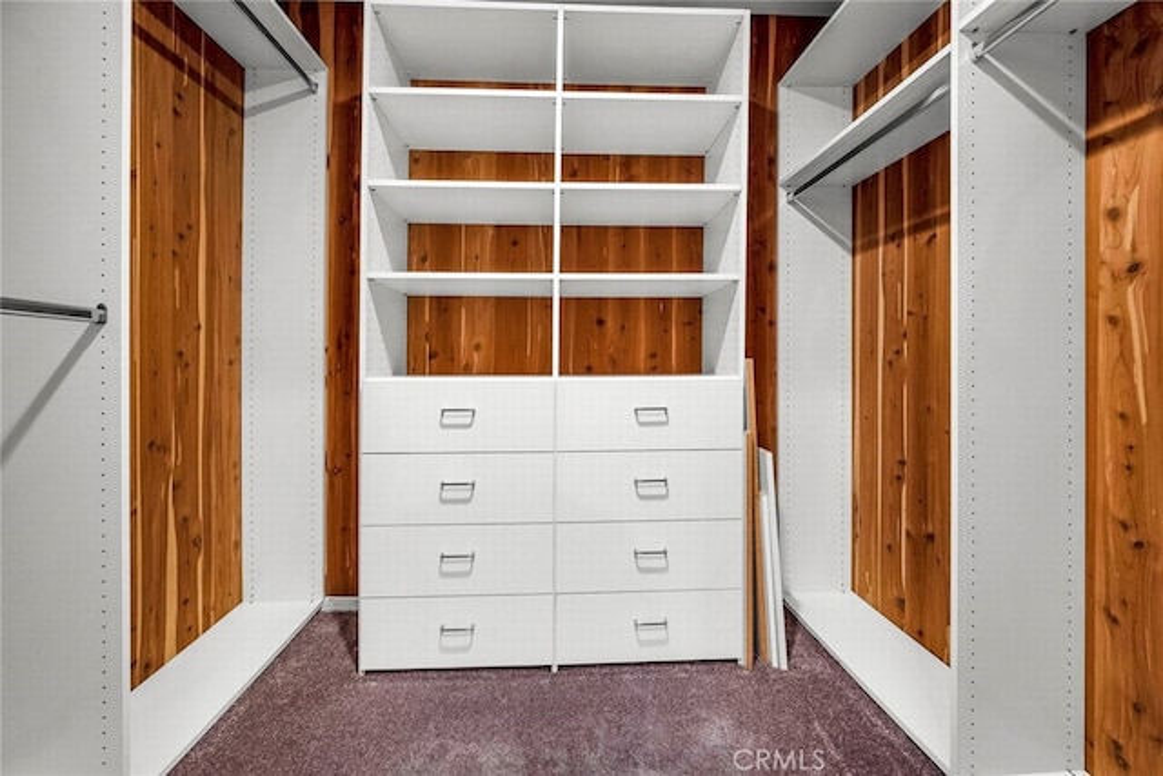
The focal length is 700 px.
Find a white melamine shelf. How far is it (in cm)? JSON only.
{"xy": [469, 119], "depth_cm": 227.9}
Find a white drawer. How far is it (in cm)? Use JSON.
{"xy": [455, 631], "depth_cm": 213.5}
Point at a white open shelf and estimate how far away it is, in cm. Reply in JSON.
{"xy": [466, 200], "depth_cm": 229.3}
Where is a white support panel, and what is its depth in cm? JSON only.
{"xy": [282, 337], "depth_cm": 252.6}
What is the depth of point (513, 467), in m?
2.138
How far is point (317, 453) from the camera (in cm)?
254.5
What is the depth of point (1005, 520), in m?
1.652
